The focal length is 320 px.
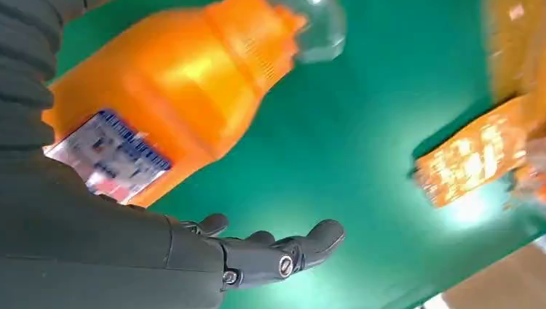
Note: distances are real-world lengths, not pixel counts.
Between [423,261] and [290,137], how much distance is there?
16.09 inches

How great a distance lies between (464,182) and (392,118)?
0.554ft

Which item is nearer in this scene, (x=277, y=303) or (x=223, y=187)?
(x=223, y=187)

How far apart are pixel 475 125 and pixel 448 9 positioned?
0.14 m

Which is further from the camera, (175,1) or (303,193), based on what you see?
(303,193)

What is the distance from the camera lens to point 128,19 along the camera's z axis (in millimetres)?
184

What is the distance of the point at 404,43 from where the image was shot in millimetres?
240

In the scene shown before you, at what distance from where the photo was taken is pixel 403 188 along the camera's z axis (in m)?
0.37

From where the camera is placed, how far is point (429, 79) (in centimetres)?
27.3

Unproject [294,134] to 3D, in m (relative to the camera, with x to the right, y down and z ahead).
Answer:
(0.017, -0.016, 0.257)

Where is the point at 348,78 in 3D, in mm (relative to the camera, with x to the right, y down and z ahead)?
(57, -58, 242)

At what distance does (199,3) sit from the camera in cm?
19.0

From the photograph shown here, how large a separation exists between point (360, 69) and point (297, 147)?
0.258 feet

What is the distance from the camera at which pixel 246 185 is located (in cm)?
27.3

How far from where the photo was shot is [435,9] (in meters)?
0.23

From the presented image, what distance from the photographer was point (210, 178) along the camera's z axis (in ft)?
0.83

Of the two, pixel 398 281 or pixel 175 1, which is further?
pixel 398 281

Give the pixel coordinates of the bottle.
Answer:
(177,88)
